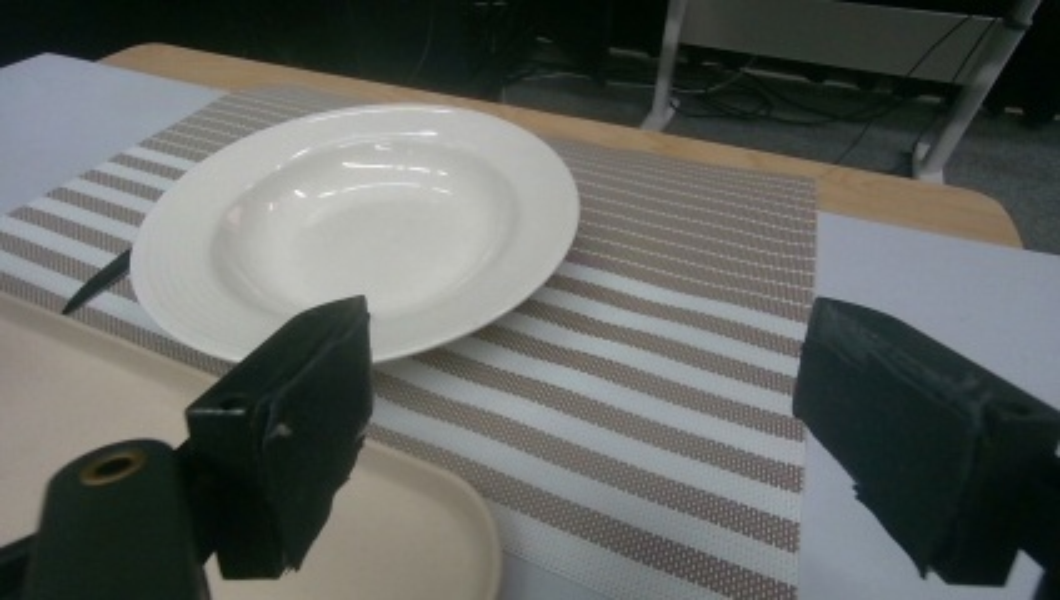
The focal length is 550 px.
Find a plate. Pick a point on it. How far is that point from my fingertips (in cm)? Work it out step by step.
Where the fingertips would meet: pixel (572, 331), depth: about 11.2 cm
Plate: pixel (398, 203), depth: about 31.5 cm
Ahead = object depth - fingertip depth = 31.5 - 11.2 = 20.3 cm
Right of the fingertips: about -8.5 cm
Down from the fingertips: about -6.2 cm
Distance = sqrt(ahead^2 + right^2 + down^2) = sqrt(20.3^2 + (-8.5)^2 + (-6.2)^2) = 22.9 cm
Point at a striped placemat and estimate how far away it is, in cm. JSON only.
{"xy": [601, 408], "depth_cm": 22.5}
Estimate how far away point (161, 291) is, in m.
0.230
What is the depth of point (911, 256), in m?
0.294
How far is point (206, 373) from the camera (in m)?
0.221
